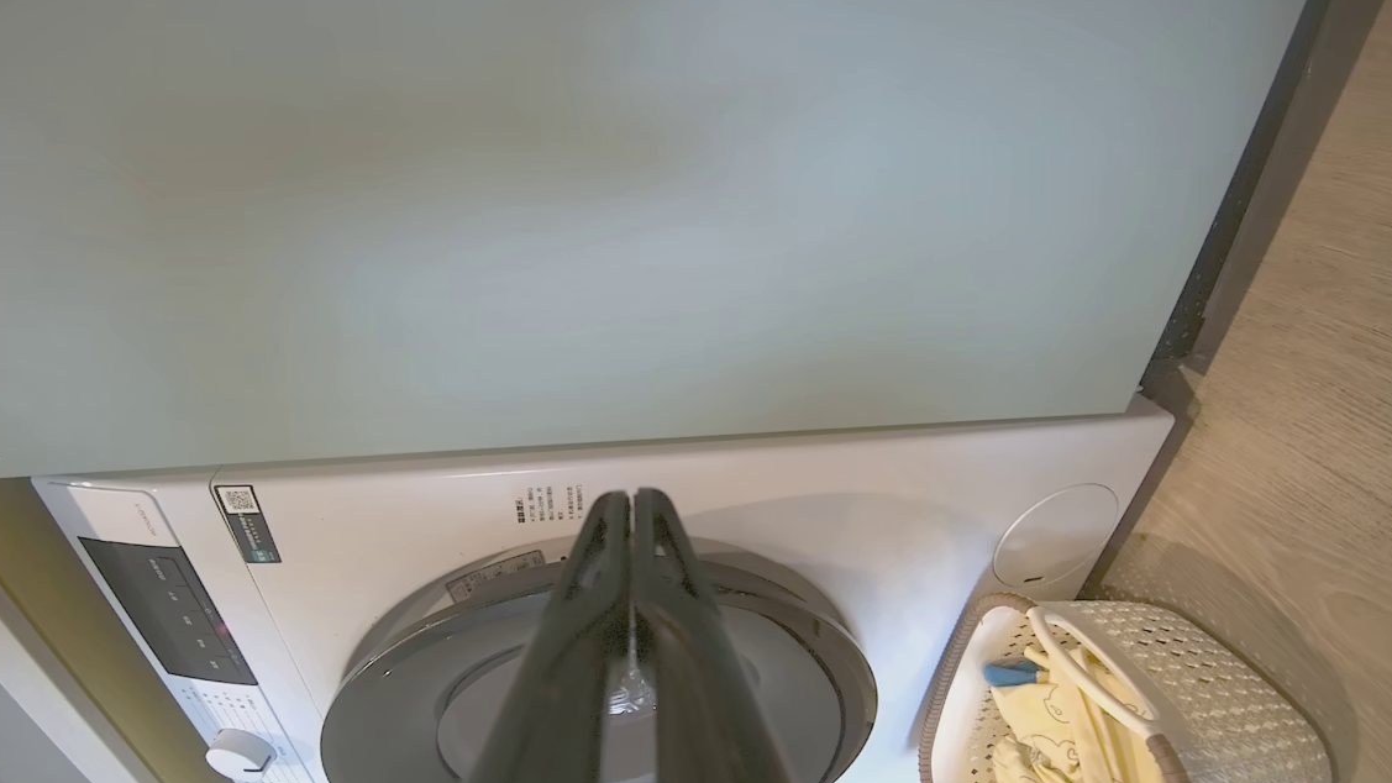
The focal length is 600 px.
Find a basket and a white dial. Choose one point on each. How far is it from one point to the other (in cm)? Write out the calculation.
Basket: at (1235, 745), depth ≈ 34.3 cm
White dial: at (241, 755), depth ≈ 51.3 cm
Offset in the image plane ≈ 71.6 cm
Depth offset = 51.3 − 34.3 = 17.0 cm
Total distance = √(offset in the image plane² + depth offset²) = √(71.6² + 17.0²) = 73.6 cm
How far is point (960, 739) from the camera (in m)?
0.575
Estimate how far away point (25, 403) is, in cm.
32.6
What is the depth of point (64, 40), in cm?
24.8
